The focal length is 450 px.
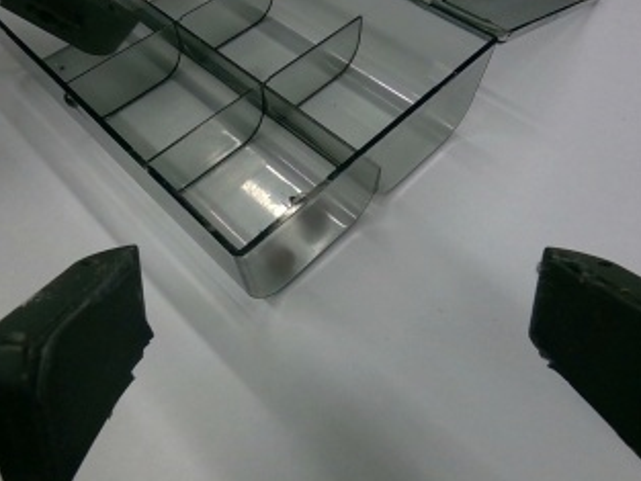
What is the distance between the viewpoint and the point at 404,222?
0.174m

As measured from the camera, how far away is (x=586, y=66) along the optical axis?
0.217 metres

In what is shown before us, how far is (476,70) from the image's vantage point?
0.531 ft

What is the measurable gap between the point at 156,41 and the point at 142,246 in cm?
9.5

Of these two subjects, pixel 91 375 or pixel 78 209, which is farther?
pixel 78 209

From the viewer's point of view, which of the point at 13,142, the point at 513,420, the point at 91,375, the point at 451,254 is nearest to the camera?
the point at 91,375

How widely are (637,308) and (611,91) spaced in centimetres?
18.2

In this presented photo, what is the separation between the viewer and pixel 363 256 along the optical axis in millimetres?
167

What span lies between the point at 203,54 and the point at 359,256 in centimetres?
11.6

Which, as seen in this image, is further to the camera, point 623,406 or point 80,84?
point 80,84

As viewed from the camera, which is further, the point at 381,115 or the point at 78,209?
the point at 381,115

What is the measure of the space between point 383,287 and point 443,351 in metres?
0.029

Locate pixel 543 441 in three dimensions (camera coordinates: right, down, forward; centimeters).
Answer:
(6.7, 6.1, 13.7)

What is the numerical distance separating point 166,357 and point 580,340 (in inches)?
4.75

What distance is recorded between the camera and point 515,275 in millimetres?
164

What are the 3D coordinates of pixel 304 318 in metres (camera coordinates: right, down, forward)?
(-0.006, 0.027, 0.155)

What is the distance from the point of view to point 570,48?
0.223 meters

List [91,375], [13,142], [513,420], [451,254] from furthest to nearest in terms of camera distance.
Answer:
1. [13,142]
2. [451,254]
3. [513,420]
4. [91,375]

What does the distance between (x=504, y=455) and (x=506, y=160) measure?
114 mm

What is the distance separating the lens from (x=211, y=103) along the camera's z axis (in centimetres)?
20.2

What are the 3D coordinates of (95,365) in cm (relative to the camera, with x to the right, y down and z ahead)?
(-3.5, 2.0, 6.8)

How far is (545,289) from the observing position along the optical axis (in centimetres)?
8.7

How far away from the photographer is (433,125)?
0.167 m
